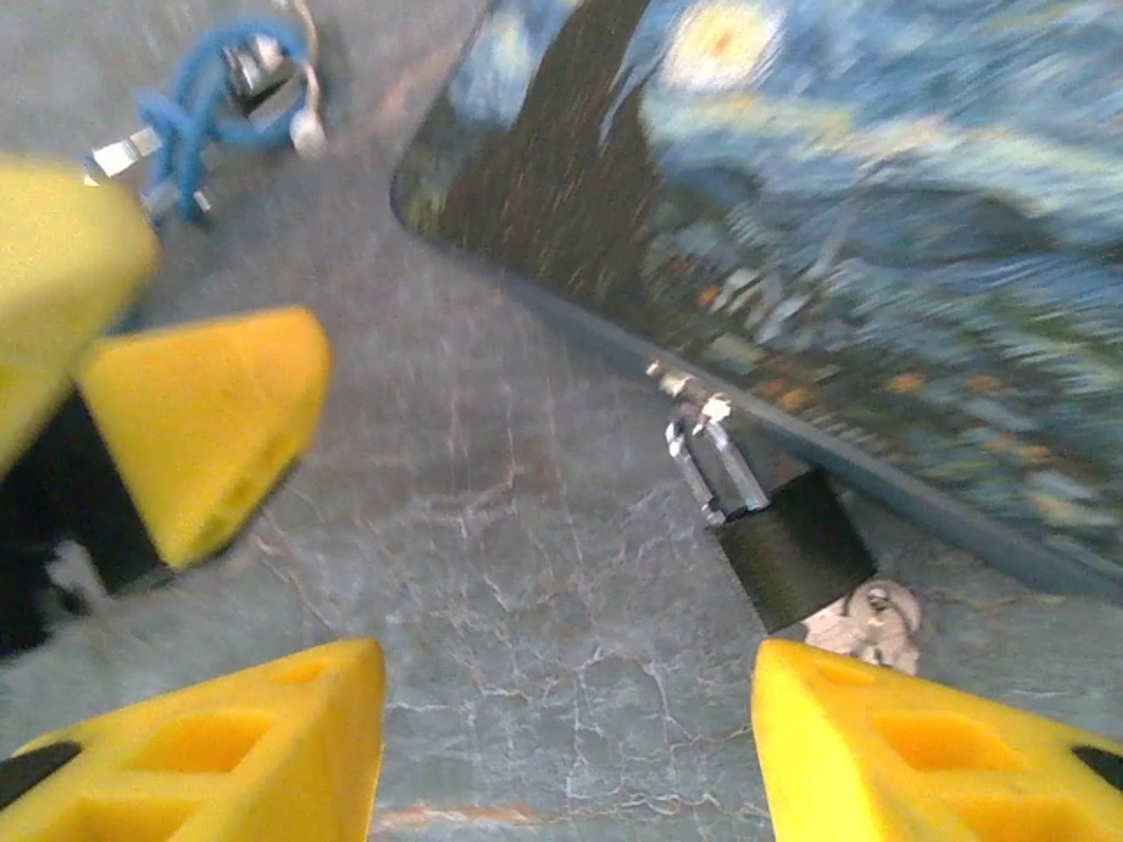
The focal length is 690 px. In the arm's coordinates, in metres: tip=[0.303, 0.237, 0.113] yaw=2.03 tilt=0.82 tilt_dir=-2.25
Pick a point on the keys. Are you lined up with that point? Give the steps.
Keys: at (869, 621)
Spot straight below the gripper: (723, 643)
Gap right in the picture ≈ 0.035 m
Gap up in the picture ≈ 0.006 m
Picture right, in the arm's axes = (cos(yaw), sin(yaw)) = (cos(2.03), sin(2.03)) = (-0.443, 0.896)
Picture up, in the arm's axes = (-sin(yaw), cos(yaw)) = (-0.896, -0.443)
Move = gap right * picture right + gap up * picture up = 0.035 * (-0.443, 0.896) + 0.006 * (-0.896, -0.443) = (-0.021, 0.029) m
Goal = tip + move = (0.303, 0.237) + (-0.021, 0.029) = (0.282, 0.266) m
Distance to move = sqrt((-0.021)^2 + 0.029^2) = 0.036 m
Lined up (within 0.02 m)? 0.036 >= 0.02, so no
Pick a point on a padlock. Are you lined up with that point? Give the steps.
Padlock: at (790, 542)
Spot straight below the gripper: (723, 643)
Gap right in the picture ≈ 0.021 m
Gap up in the picture ≈ 0.024 m
Picture right, in the arm's axes = (cos(yaw), sin(yaw)) = (cos(2.03), sin(2.03)) = (-0.443, 0.896)
Picture up, in the arm's axes = (-sin(yaw), cos(yaw)) = (-0.896, -0.443)
Move = gap right * picture right + gap up * picture up = 0.021 * (-0.443, 0.896) + 0.024 * (-0.896, -0.443) = (-0.031, 0.008) m
Goal = tip + move = (0.303, 0.237) + (-0.031, 0.008) = (0.272, 0.245) m
Distance to move = sqrt((-0.031)^2 + 0.008^2) = 0.032 m
Lined up (within 0.02 m)? 0.032 >= 0.02, so no
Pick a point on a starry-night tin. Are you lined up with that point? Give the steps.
Starry-night tin: at (843, 211)
Spot straight below the gripper: (723, 643)
Gap right in the picture ≈ 0.041 m
Gap up in the picture ≈ 0.074 m
Picture right, in the arm's axes = (cos(yaw), sin(yaw)) = (cos(2.03), sin(2.03)) = (-0.443, 0.896)
Picture up, in the arm's axes = (-sin(yaw), cos(yaw)) = (-0.896, -0.443)
Move = gap right * picture right + gap up * picture up = 0.041 * (-0.443, 0.896) + 0.074 * (-0.896, -0.443) = (-0.084, 0.004) m
Goal = tip + move = (0.303, 0.237) + (-0.084, 0.004) = (0.219, 0.241) m
Distance to move = sqrt((-0.084)^2 + 0.004^2) = 0.084 m
Lined up (within 0.02 m)? 0.084 >= 0.02, so no
